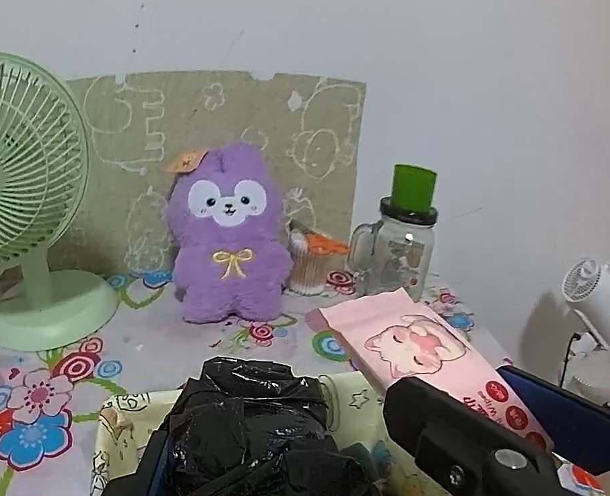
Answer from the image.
<question>I want to know how far the point at x=146, y=122 is from the camera. Roughly is fine.</question>
<answer>It's 500 mm away.</answer>
<question>Please identify which of the point at x=347, y=416 and the point at x=256, y=383 is nearest the camera.</question>
<answer>The point at x=256, y=383, it seems.</answer>
<question>Between the point at x=124, y=68 and the point at x=336, y=396, which is nearer the lens?</question>
<answer>The point at x=336, y=396, I think.</answer>
<question>Roughly how much farther back than the point at x=19, y=124 is the point at x=209, y=52? Roughly is fine.</question>
<answer>The point at x=209, y=52 sits 217 mm further back.</answer>
<question>If I drew a straight line from the point at x=256, y=383 to the point at x=146, y=122, how long would it be? Roughly is fine.</question>
<answer>approx 482 mm</answer>
